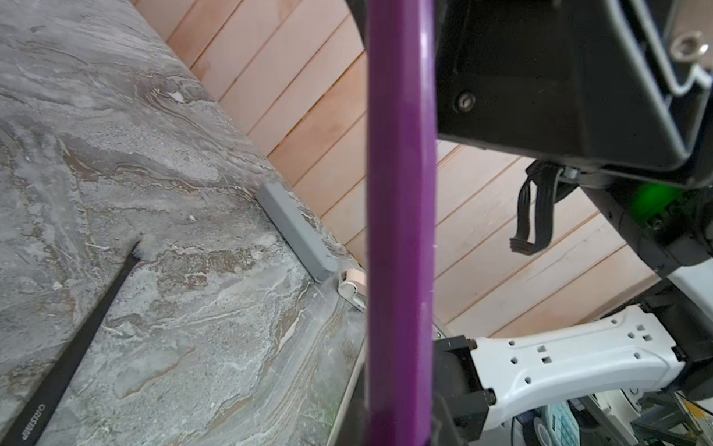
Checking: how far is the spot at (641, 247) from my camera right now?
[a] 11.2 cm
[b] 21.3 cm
b
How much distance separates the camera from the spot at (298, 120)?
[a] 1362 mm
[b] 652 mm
b
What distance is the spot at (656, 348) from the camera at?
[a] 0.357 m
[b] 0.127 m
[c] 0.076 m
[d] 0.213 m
a
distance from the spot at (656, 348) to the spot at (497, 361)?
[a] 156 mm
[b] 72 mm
a
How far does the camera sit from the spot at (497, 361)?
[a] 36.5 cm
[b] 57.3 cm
a
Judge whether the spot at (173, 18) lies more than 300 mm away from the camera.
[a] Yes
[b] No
a
